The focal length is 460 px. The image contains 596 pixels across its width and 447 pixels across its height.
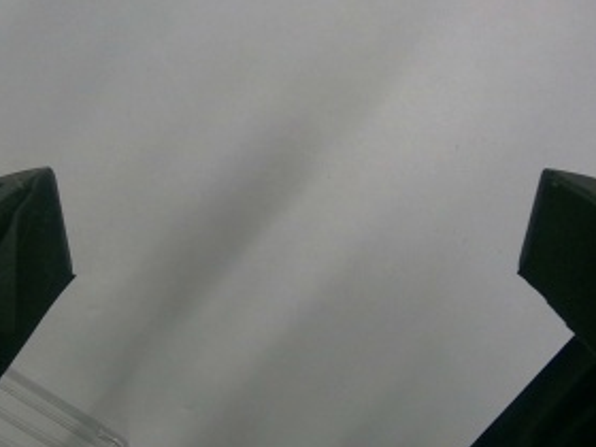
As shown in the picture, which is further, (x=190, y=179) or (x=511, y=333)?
(x=511, y=333)

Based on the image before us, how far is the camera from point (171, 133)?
16.3 cm

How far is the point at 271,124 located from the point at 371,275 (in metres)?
0.072

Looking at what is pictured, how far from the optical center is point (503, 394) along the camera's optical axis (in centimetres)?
20.9

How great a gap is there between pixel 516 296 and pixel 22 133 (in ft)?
0.666

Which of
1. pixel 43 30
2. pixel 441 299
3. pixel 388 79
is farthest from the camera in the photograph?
pixel 441 299

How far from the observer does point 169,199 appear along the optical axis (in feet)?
0.550

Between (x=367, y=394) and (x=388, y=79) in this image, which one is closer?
(x=388, y=79)

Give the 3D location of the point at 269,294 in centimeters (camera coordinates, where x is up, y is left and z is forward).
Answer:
(-2.8, 1.2, 18.2)

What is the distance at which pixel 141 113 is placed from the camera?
16.0cm

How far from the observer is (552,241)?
0.293 feet

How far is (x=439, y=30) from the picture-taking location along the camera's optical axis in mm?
172

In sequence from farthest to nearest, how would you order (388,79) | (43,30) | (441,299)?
(441,299) > (388,79) > (43,30)

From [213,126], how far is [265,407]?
0.378ft

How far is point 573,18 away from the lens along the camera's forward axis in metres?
0.180

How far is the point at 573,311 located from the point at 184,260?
128mm

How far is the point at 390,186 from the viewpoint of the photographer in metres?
0.181

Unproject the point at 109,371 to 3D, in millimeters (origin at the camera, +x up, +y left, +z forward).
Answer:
(-58, 73, 177)

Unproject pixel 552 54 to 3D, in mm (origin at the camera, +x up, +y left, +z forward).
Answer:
(66, -98, 181)

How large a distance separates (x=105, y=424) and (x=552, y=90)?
0.221 meters

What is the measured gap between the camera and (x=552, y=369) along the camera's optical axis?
21.2 cm

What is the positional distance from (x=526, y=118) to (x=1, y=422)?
23.7 cm
